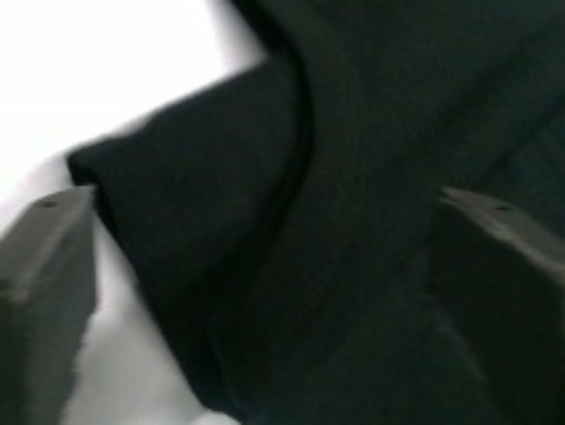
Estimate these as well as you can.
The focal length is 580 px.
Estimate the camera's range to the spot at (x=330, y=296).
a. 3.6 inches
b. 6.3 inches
b
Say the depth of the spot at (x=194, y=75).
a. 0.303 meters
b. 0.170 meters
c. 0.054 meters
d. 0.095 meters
b
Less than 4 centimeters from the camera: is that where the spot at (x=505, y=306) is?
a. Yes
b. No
b
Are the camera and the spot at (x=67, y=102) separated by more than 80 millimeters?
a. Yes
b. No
a
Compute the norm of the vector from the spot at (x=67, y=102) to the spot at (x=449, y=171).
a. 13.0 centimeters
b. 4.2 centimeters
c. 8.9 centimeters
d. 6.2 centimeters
a
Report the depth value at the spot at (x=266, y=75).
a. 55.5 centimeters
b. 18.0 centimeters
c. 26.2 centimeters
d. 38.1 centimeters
b
